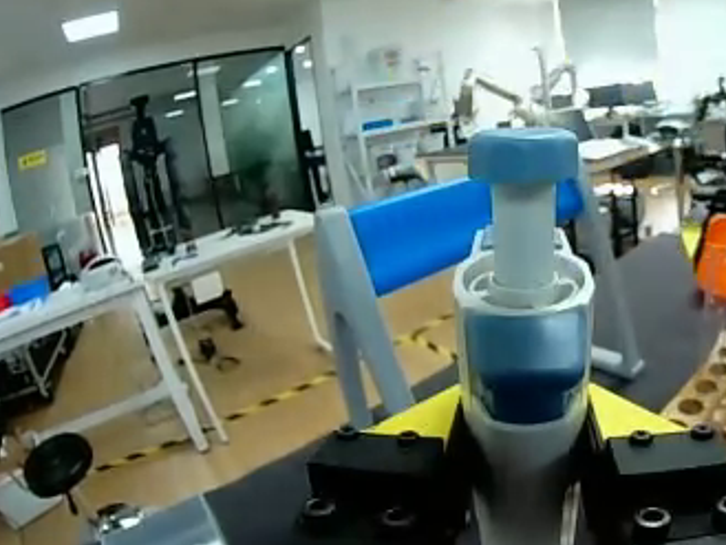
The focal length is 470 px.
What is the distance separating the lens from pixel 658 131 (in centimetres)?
223.9

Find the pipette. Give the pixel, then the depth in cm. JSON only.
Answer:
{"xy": [521, 367], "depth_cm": 9.7}

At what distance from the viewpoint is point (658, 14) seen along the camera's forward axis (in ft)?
13.634

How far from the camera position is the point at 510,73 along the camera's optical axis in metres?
5.635

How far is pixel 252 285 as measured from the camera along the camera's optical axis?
3872 mm

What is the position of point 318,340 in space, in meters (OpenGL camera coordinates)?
(-0.247, -0.362, -2.499)

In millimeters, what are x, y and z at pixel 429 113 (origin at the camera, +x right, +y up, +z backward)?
(712, 1821, -5151)

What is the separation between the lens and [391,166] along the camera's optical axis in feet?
15.396

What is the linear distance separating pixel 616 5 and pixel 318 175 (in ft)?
15.089

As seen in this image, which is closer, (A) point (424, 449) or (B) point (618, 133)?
(A) point (424, 449)

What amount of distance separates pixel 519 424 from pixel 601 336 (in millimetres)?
548

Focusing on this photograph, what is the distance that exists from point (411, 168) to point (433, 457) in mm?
4620

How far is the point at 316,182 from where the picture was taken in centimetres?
636.6

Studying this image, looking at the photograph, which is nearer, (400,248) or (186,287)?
(400,248)

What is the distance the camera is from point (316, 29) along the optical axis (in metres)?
4.794

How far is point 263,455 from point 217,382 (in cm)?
76.4

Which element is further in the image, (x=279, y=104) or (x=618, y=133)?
(x=279, y=104)

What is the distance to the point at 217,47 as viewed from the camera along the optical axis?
17.553ft
